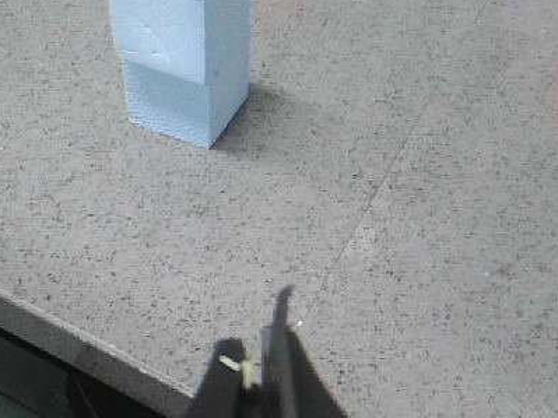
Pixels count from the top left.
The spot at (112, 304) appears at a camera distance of 35.7 cm.
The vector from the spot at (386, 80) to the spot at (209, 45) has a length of 17.1 cm.
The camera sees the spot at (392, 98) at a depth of 48.8 cm.
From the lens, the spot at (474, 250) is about 40.1 cm away.
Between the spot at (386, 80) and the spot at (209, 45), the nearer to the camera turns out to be the spot at (209, 45).
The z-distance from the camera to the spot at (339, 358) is 34.8 cm.
